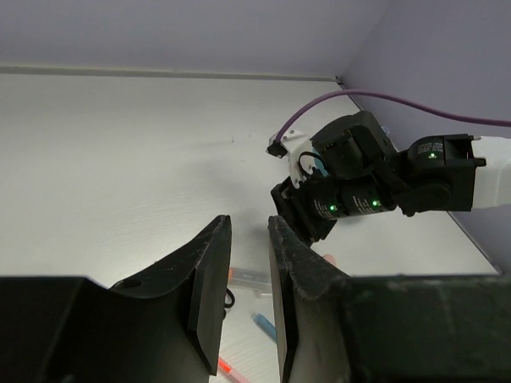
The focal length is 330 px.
Give the horizontal offset in the image from the fingertips to the blue marker at column 260, row 319. Answer in millimetres.
Answer: right by 4 millimeters
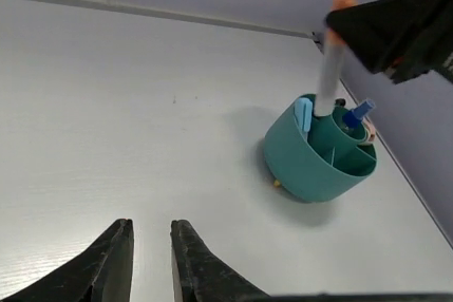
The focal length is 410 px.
Give the horizontal offset in the image from the fingertips to the teal cup at column 319, row 165.
A) left by 206 millimeters
B) right by 206 millimeters
Answer: B
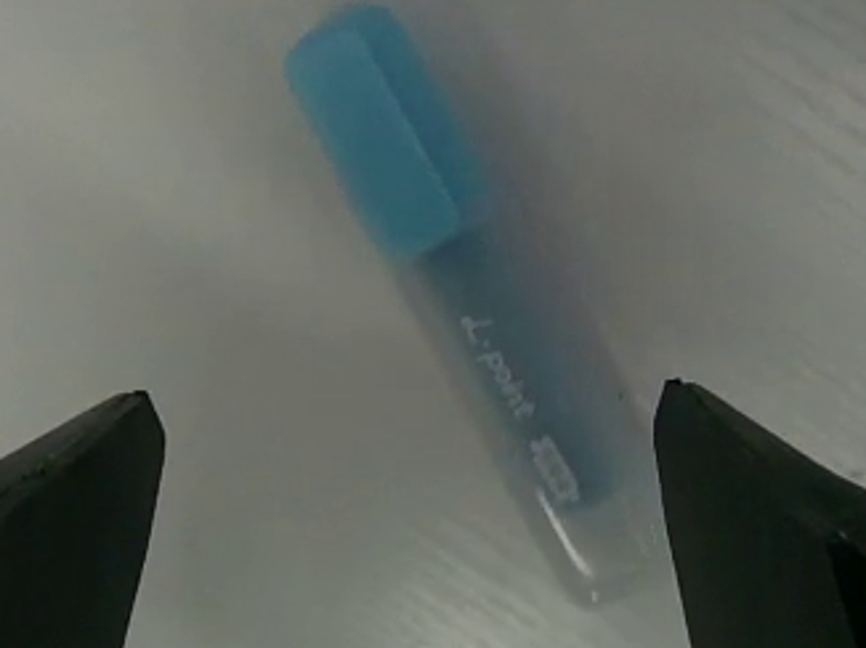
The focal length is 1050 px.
Give the horizontal offset in the image from the fingertips to the light-blue-capped marker at column 535, row 370.
A) right by 23 millimeters
B) left by 23 millimeters
Answer: A
